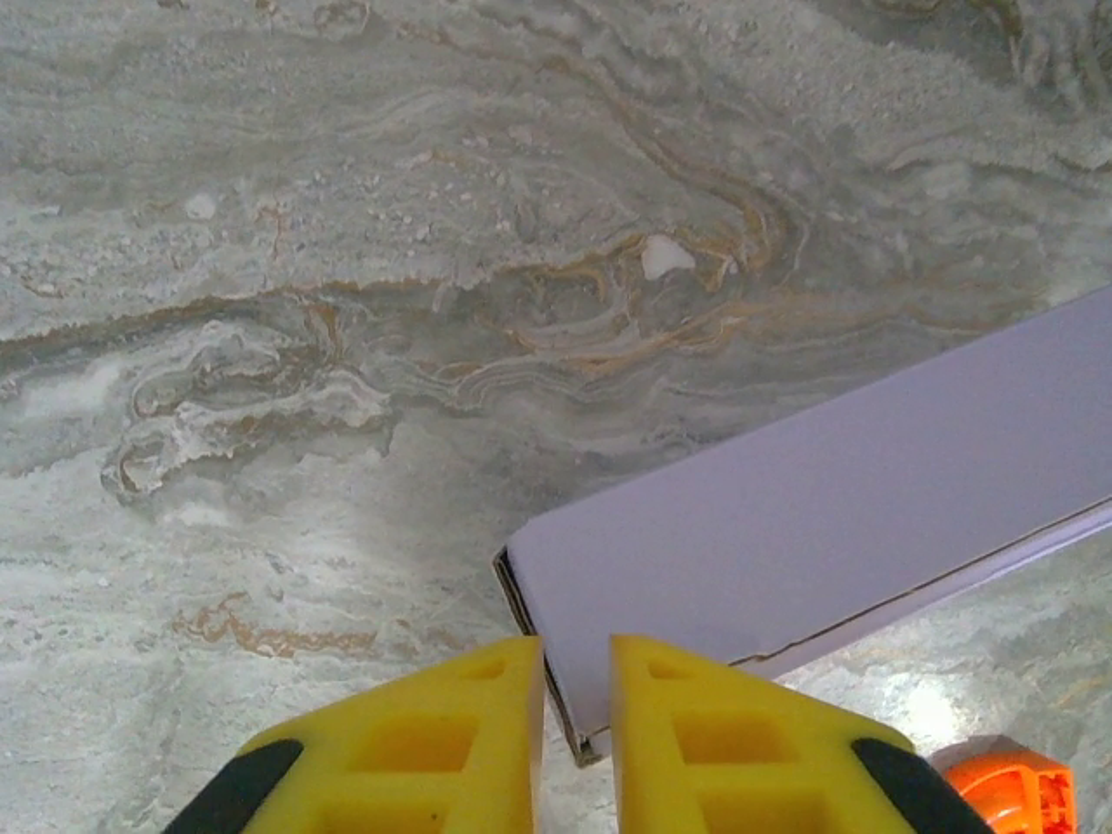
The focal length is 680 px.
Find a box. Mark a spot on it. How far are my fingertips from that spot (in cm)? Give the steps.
Where the fingertips would meet: pixel (574, 674), depth ≈ 9.3 cm
Box: pixel (770, 548), depth ≈ 11.2 cm
Ahead = object depth - fingertip depth = 11.2 - 9.3 = 1.9 cm
Right of the fingertips ≈ 3.3 cm
Down from the fingertips ≈ -1.4 cm
Straight-line distance = √(ahead² + right² + down²) = √(1.9² + 3.3² + (-1.4)²) = 4.1 cm
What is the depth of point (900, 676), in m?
0.272
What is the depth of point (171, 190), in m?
0.255
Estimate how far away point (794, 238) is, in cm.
28.4
